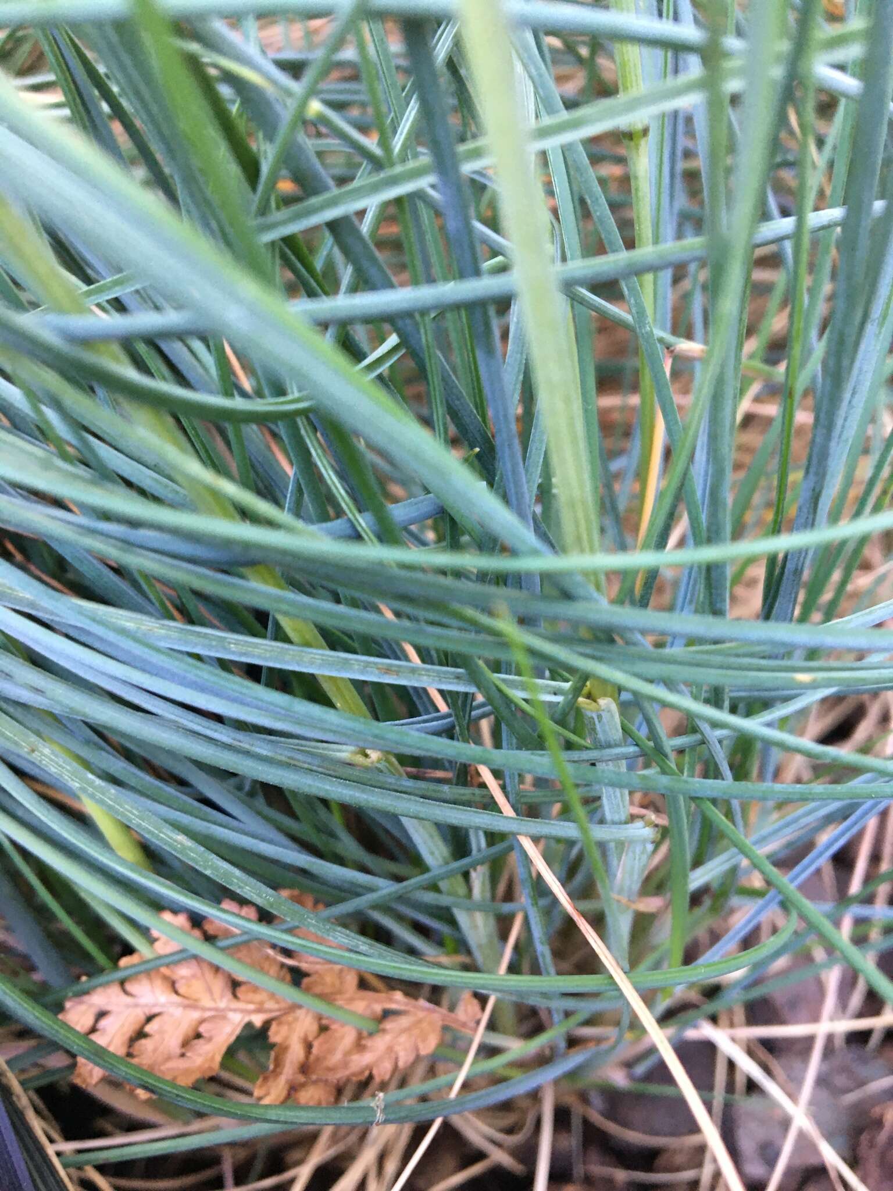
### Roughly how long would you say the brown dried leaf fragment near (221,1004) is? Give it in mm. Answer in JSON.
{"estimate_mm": 52}

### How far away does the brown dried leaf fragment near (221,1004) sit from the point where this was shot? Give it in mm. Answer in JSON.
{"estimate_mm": 125}

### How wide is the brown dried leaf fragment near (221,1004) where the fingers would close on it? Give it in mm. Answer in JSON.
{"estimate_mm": 27}

